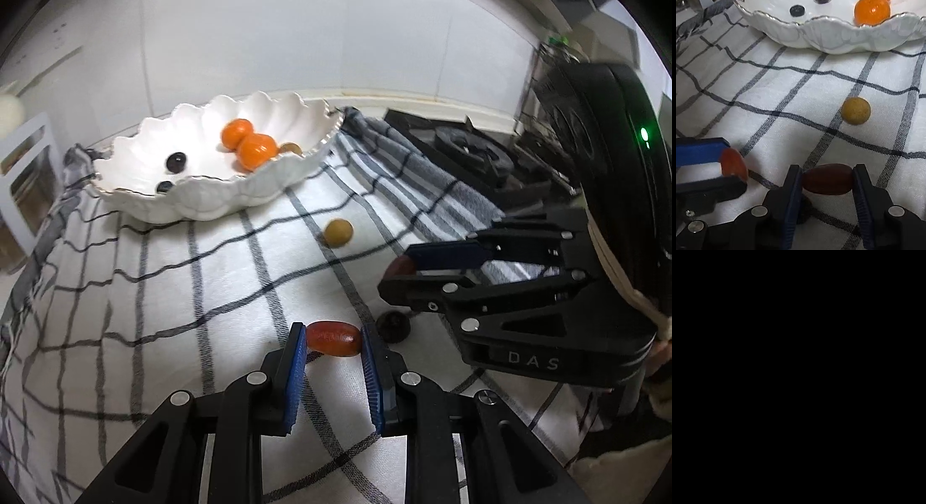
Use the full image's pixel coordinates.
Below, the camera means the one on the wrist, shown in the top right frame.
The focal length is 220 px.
lens-to-round yellow-brown fruit at (856, 111) distance - 17 cm
depth of the darker red oblong fruit at (828, 179) - 12 cm
